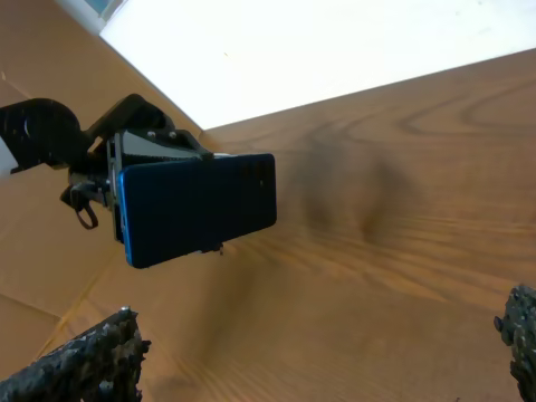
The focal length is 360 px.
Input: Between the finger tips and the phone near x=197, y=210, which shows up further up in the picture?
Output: In the picture, the phone near x=197, y=210 appears further up.
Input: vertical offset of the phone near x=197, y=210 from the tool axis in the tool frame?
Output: The up/down move of the end effector in its own frame that lines it up with the phone near x=197, y=210 is 2.3 in down.
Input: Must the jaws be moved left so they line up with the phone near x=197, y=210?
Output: Yep
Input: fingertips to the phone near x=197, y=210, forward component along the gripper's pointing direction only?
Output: Along the gripper's pointing direction, the phone near x=197, y=210 lies ahead of the fingertips by 7.5 in.
